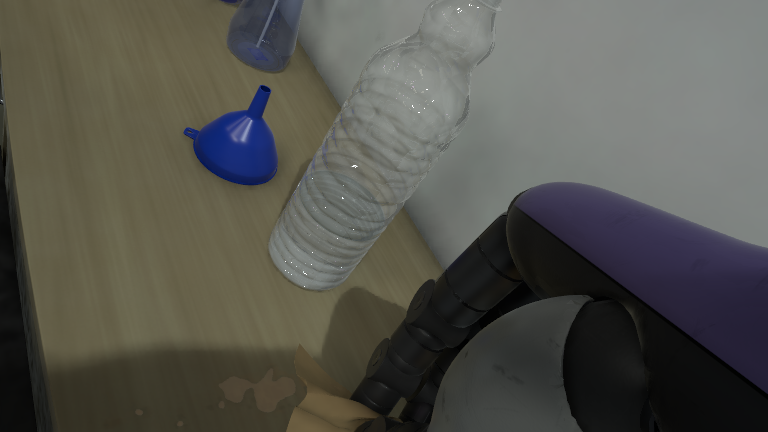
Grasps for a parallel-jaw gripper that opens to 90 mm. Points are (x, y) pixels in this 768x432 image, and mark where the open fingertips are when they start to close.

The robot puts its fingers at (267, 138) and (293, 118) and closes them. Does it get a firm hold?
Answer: No

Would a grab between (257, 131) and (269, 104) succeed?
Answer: Yes

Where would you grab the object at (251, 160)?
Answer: [[227, 108], [279, 118]]

